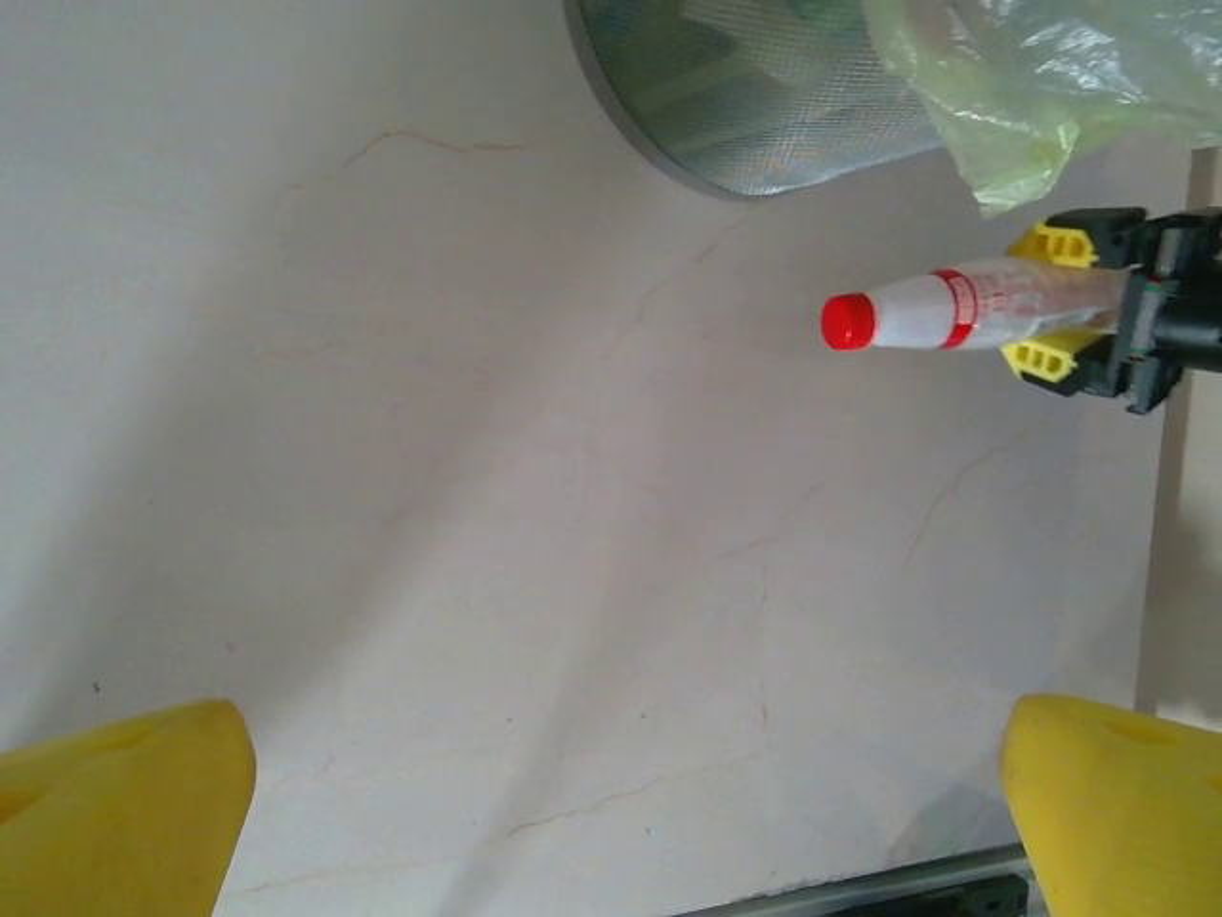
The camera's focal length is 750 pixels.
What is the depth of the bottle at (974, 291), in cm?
40.9
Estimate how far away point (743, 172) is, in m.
0.389
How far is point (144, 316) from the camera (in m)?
0.310
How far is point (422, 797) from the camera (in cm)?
37.3
